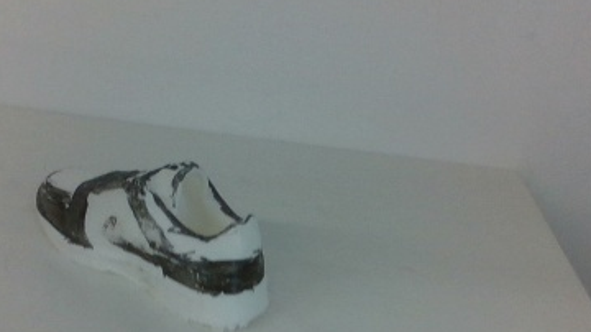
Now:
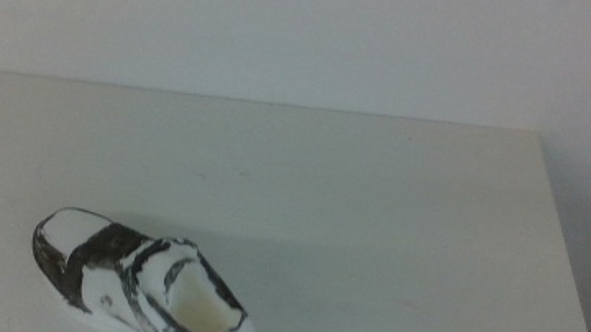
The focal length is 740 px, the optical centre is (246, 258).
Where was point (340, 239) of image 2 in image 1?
[339, 225]
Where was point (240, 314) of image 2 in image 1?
[244, 219]
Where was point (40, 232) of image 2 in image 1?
[46, 181]
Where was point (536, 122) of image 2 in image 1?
[519, 159]
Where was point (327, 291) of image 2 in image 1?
[328, 257]
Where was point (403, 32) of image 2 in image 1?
[391, 64]
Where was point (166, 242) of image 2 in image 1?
[173, 165]
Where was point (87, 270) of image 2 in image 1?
[93, 196]
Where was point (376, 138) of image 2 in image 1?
[370, 166]
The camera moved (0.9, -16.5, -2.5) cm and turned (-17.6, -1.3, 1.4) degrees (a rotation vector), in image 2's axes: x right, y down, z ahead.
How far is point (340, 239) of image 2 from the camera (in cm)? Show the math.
In image 1: (339, 225)
Lens distortion: small
Corrected for the turn = (339, 225) rotated by (17.6, 1.3, -1.4) degrees = (359, -17)
Shift in y = -17 - 239 = -256 px
Pixels from centre = -17 - 258 = -275 px
Depth = (focal length × move down - pixels from centre × move ahead) / shift = (740 × (-16.5) - (-275) × (-2.5)) / (-256) = (-12210 - 687.5) / (-256) = -12897.5 / (-256) = 50.4 cm
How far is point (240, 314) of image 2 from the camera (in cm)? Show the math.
In image 1: (244, 219)
Lens distortion: small
Corrected for the turn = (244, 219) rotated by (17.6, 1.3, -1.4) degrees = (257, -21)
Shift in y = -21 - 314 = -335 px
Pixels from centre = -21 - 258 = -279 px
Depth = (focal length × move down - pixels from centre × move ahead) / shift = (740 × (-16.5) - (-279) × (-2.5)) / (-335) = (-12210 - 697.5) / (-335) = -12907.5 / (-335) = 38.5 cm
